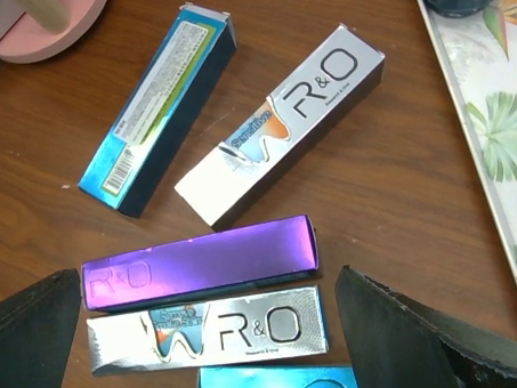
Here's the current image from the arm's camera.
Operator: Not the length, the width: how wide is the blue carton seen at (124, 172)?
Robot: Approximately 5.8 cm.
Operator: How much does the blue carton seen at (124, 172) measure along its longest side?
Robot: Approximately 18.9 cm.
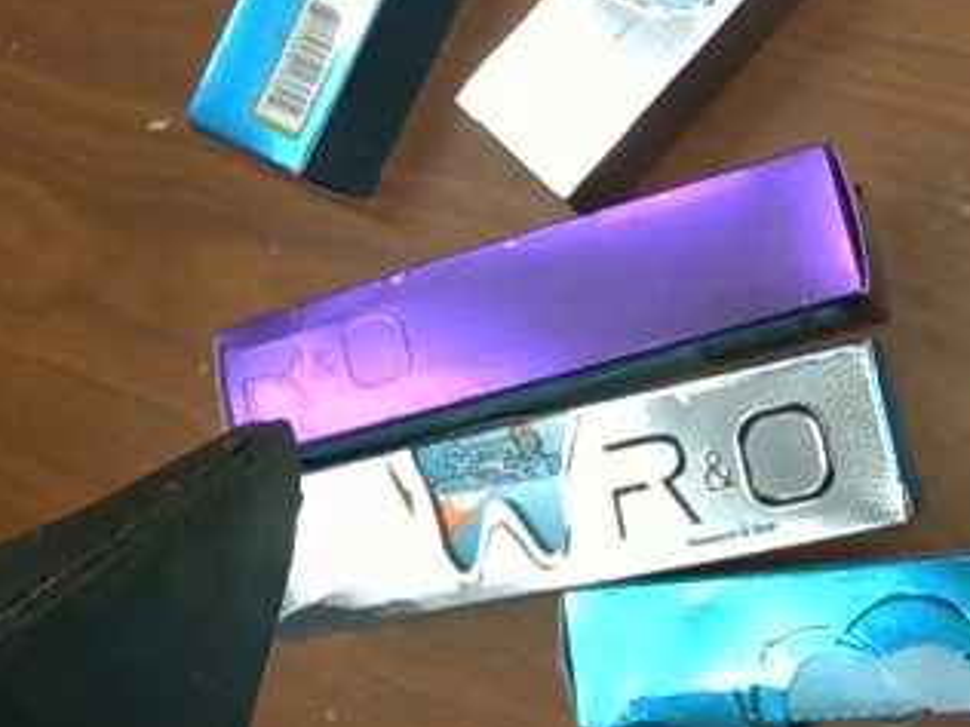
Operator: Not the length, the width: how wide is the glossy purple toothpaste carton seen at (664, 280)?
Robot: Approximately 4.8 cm.
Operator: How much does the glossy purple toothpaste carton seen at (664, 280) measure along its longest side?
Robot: Approximately 18.7 cm.
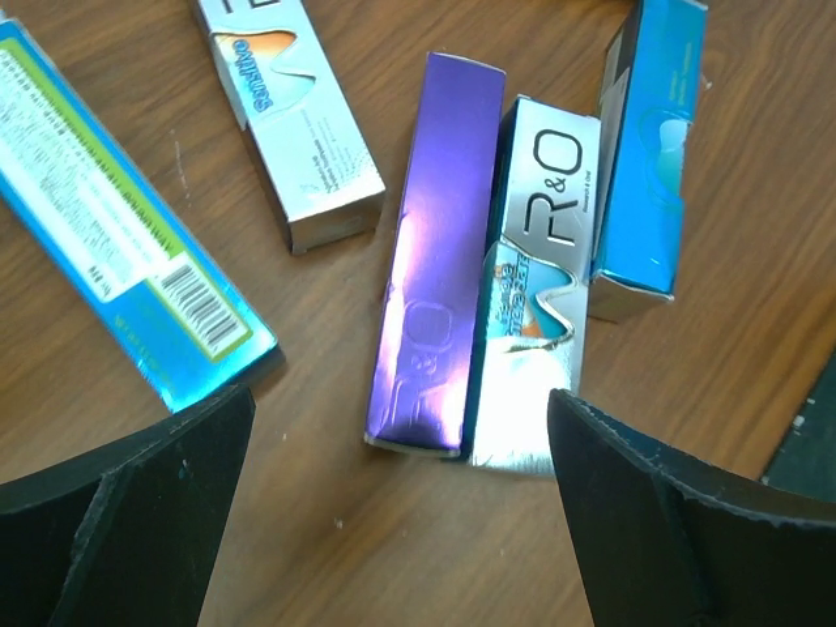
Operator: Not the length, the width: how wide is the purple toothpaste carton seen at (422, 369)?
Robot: Approximately 3.9 cm.
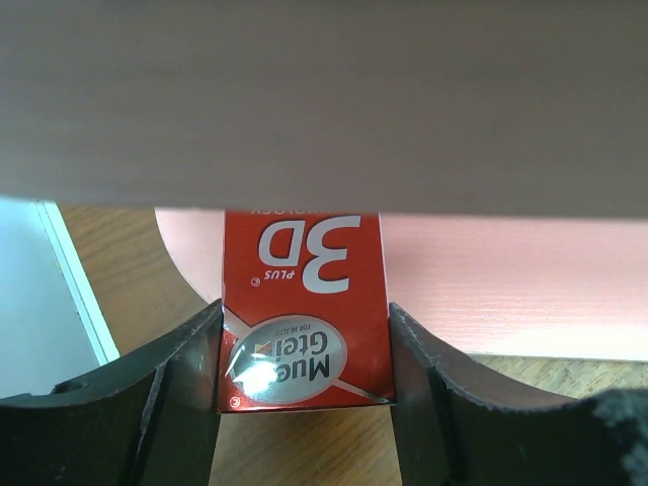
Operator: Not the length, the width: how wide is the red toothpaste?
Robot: Approximately 5.4 cm.
